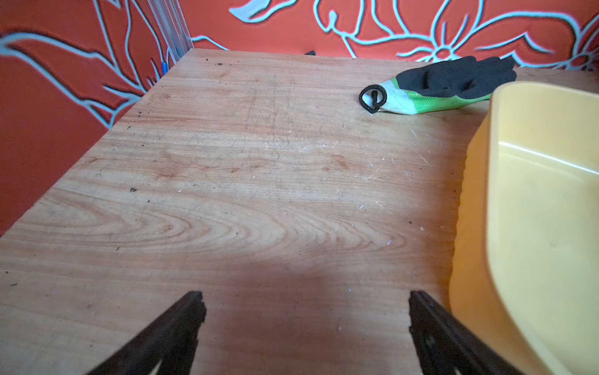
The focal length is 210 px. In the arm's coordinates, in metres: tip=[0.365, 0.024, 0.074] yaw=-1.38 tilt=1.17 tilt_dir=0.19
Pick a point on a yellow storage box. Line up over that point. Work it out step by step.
Yellow storage box: pixel (525, 282)
Spot straight below the gripper: (300, 325)
Gap right in the picture ≈ 0.168 m
Gap up in the picture ≈ 0.025 m
Picture right, in the arm's axes = (cos(yaw), sin(yaw)) = (cos(-1.38), sin(-1.38)) = (0.190, -0.982)
Picture up, in the arm's axes = (-sin(yaw), cos(yaw)) = (0.982, 0.190)
Move = gap right × picture right + gap up × picture up = 0.168 × (0.190, -0.982) + 0.025 × (0.982, 0.190) = (0.056, -0.160) m
Goal = tip + move = (0.365, 0.024) + (0.056, -0.160) = (0.421, -0.136) m
Length of the move = √(0.056² + (-0.160)²) = 0.170 m
Lined up before moving (within 0.02 m)? 0.170 ≥ 0.02, so no
